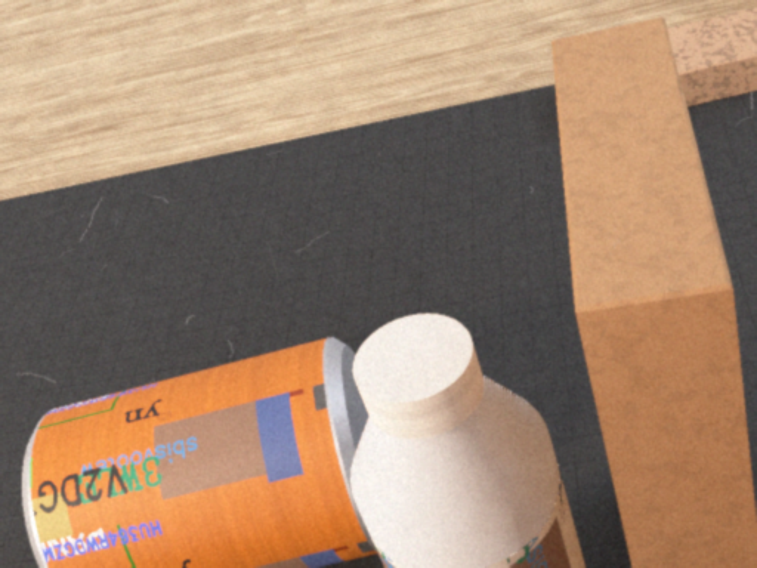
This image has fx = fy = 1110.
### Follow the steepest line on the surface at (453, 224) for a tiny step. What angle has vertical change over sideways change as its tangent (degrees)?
about 0 deg

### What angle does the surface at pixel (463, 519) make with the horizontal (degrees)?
about 61 deg

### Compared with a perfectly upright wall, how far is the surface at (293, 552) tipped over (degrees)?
about 5 deg

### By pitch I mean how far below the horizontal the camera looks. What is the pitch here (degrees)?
about 38 deg

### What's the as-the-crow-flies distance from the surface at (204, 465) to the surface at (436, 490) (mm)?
about 103 mm

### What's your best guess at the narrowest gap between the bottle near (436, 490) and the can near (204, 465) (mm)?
about 17 mm

